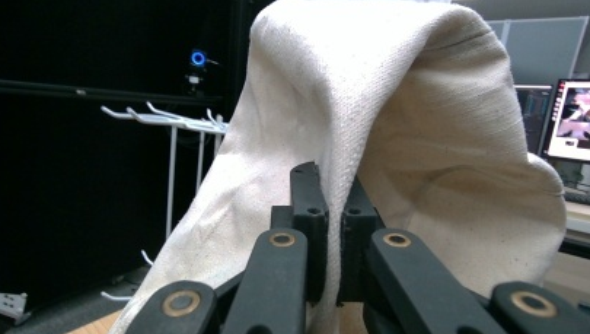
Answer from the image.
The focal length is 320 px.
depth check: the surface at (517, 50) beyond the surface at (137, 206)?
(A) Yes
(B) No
A
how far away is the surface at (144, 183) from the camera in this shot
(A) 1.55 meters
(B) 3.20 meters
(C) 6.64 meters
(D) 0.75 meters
A
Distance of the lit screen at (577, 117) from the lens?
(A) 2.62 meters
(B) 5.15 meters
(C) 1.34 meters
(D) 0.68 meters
C
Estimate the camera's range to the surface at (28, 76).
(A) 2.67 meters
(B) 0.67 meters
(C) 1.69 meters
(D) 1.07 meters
D
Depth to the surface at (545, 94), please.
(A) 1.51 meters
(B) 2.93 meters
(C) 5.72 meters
A
